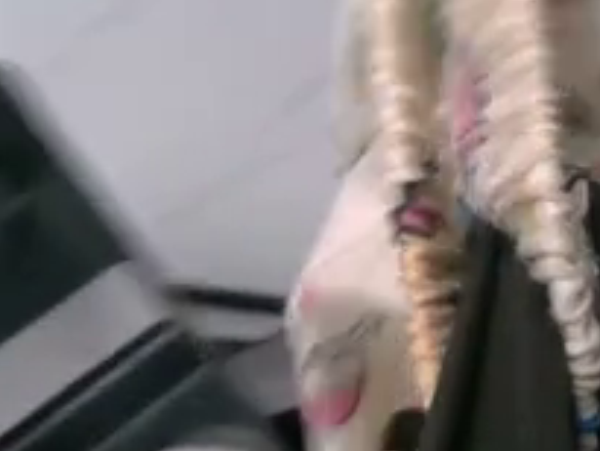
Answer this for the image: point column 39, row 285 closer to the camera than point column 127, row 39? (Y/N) Y
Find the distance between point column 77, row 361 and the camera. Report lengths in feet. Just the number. 1.9
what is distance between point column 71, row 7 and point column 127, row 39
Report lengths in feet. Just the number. 0.4
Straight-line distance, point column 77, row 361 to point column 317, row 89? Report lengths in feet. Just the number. 2.7
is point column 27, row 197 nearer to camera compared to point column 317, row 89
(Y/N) Y
